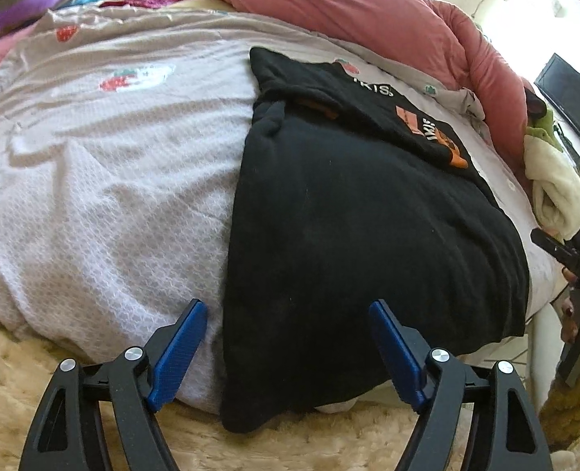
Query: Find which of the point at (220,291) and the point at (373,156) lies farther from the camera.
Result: The point at (373,156).
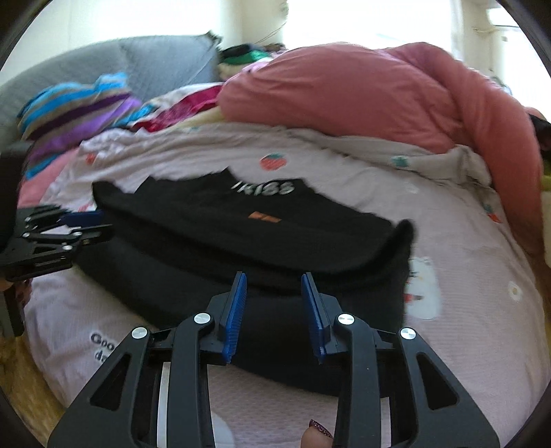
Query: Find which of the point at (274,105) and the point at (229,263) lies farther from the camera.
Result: The point at (274,105).
